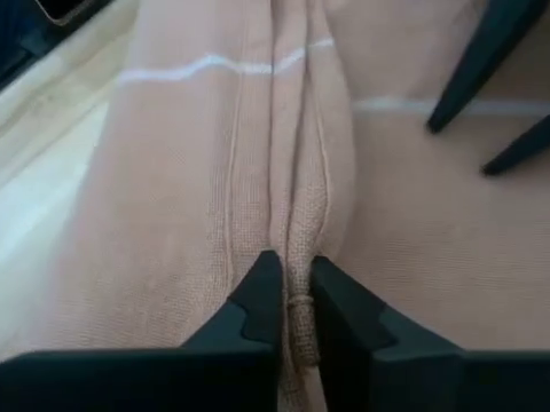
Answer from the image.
Question: Based on this photo, what's the distance between the surface at (507, 92) and the surface at (280, 159)? Use cm.
Answer: Around 11.6 centimeters.

Question: Based on this photo, what's the distance between the surface at (64, 372) and the surface at (447, 280)? Use cm.
Answer: Around 13.8 centimeters.

Question: Based on this photo, what's the distance between the surface at (232, 232) and the surface at (69, 149)? Use cm.
Answer: Around 11.5 centimeters.

Question: Estimate the distance between the camera and the surface at (232, 232). Use cm.
Answer: Around 13.7 centimeters.

Question: depth from camera for the surface at (141, 353)
Use cm.
Answer: Around 3.4 centimeters.

